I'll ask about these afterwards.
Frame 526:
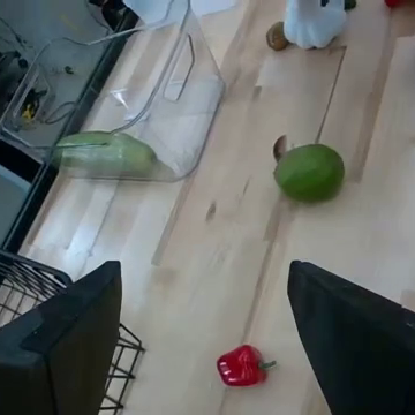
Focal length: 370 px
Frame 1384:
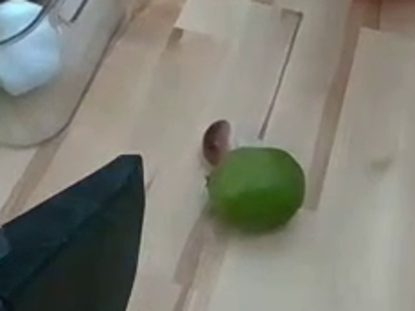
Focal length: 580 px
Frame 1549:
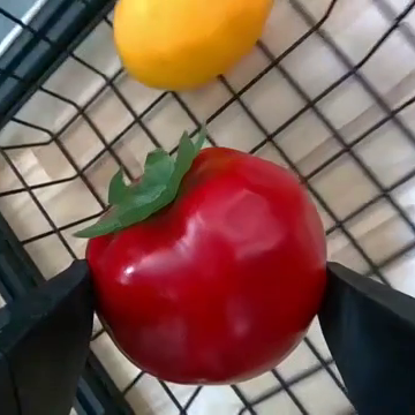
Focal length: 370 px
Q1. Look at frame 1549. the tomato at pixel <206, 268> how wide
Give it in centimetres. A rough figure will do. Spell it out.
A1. six centimetres

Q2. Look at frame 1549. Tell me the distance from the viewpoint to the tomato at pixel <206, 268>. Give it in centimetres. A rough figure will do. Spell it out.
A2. eight centimetres

